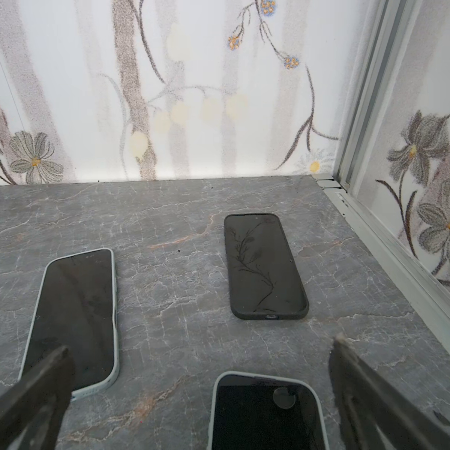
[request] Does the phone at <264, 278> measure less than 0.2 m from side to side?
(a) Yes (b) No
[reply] (a)
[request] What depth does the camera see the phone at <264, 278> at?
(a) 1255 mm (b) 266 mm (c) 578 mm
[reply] (b)
